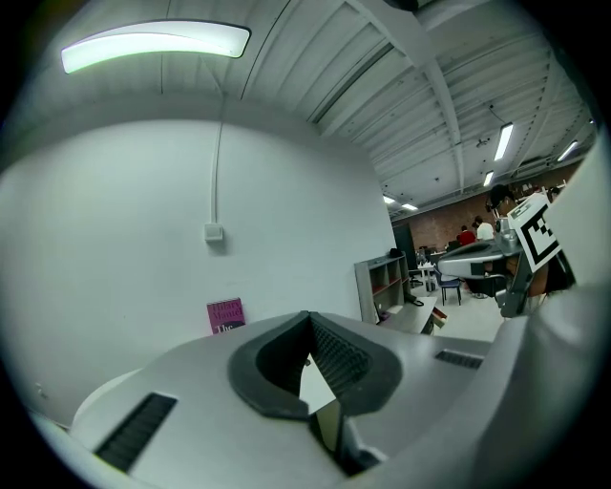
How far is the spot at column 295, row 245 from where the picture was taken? 912 mm
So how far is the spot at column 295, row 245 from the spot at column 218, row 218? 480 mm
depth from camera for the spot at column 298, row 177 1033 mm
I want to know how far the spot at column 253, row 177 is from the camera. 836 mm
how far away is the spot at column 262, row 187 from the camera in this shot 858 mm
